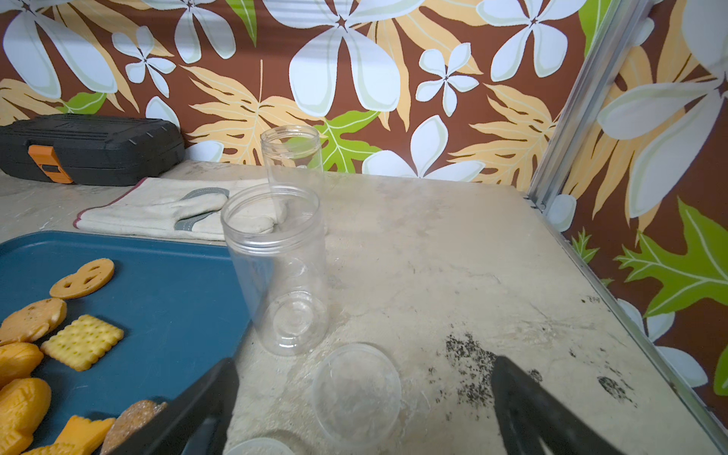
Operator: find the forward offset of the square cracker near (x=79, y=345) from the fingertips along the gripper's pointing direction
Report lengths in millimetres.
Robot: About 75 mm
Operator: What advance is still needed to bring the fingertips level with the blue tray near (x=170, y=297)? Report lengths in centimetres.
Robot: About 12.8 cm
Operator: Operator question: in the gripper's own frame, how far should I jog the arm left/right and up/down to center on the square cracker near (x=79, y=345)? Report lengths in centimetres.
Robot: Left by 22.2 cm; down by 7.8 cm
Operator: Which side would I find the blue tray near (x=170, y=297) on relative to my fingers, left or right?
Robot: Left
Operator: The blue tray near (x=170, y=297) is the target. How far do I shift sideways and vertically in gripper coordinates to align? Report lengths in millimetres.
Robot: Left by 187 mm; down by 80 mm
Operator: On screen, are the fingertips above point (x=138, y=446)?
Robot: Yes
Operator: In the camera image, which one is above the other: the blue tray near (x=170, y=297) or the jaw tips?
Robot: The blue tray near (x=170, y=297)
